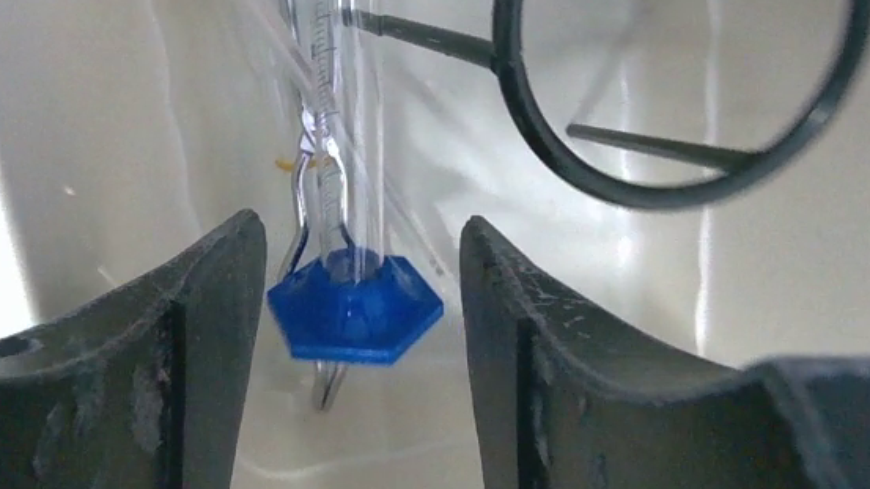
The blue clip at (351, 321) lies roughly 66 mm from the fingertips.
